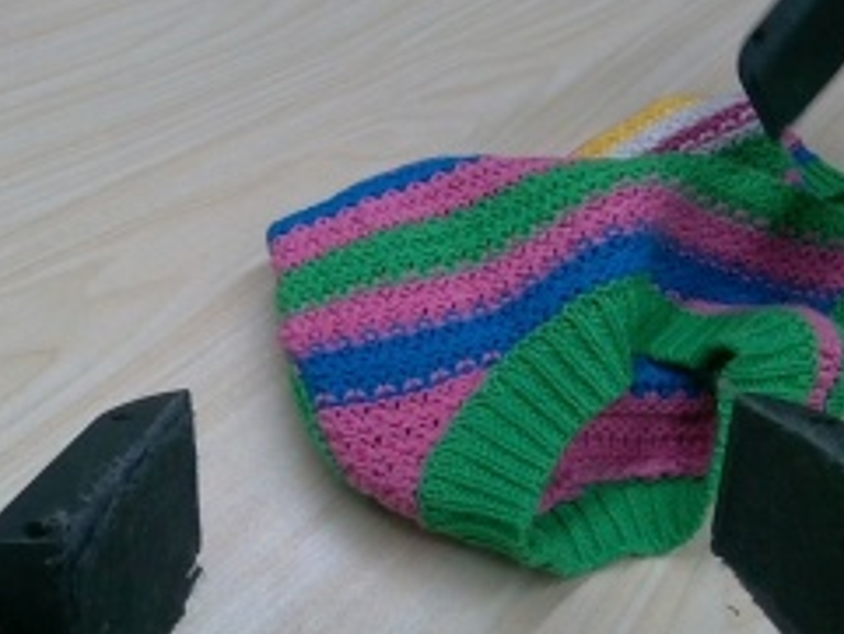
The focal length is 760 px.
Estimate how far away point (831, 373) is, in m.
0.16
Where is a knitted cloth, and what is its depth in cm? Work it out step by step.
Position in the image: (537, 306)
Endpoints: (557, 160), (654, 551)
Span in the image = √((654 - 557)² + (551 - 160)²) = 403 px
Physical span ≈ 9.5 cm
Distance from the camera = focal length · physical span / span in the image = 760 · 9.5 / 403 = 17.9 cm
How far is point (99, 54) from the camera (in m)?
0.31
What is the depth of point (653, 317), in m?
0.17
